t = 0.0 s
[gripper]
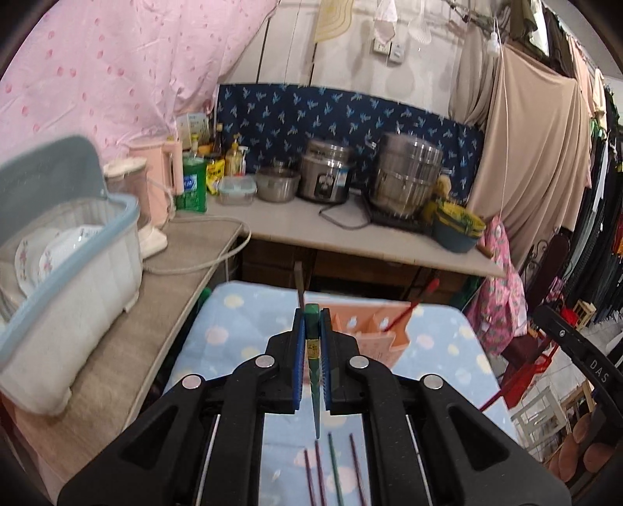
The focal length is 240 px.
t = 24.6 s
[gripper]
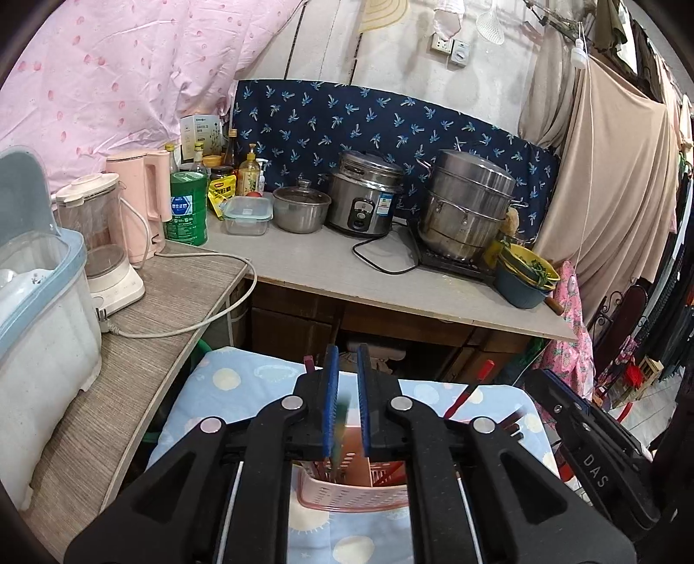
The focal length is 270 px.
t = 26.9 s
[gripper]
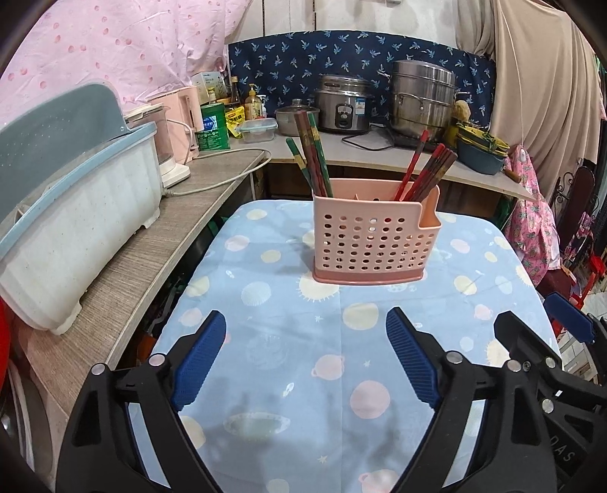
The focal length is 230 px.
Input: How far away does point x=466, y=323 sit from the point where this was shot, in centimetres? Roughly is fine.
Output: 28 cm
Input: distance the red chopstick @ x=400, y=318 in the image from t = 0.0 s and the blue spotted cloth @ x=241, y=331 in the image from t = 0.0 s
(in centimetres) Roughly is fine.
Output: 30 cm
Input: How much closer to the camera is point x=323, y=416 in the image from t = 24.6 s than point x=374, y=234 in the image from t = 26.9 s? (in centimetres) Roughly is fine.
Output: 22 cm
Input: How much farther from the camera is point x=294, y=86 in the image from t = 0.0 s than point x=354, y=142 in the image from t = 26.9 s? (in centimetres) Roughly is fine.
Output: 15 cm
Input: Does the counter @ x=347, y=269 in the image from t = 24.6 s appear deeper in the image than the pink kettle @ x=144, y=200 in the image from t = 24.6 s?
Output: Yes
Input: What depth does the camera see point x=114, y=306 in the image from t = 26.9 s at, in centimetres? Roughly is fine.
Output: 24 cm
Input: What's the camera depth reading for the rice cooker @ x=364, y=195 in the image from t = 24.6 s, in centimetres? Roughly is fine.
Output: 79 cm
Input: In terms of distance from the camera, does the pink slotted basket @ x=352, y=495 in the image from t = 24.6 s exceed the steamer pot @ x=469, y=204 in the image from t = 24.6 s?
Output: No
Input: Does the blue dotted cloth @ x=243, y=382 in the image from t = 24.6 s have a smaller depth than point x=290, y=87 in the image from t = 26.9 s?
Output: Yes
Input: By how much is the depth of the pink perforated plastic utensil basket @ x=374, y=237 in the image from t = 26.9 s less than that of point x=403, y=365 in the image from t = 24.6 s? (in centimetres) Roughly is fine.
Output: 91 cm
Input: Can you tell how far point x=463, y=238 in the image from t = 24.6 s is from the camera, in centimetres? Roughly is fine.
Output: 75 cm
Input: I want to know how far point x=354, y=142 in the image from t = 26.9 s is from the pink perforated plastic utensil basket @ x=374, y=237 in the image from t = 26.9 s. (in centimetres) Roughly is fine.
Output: 65 cm
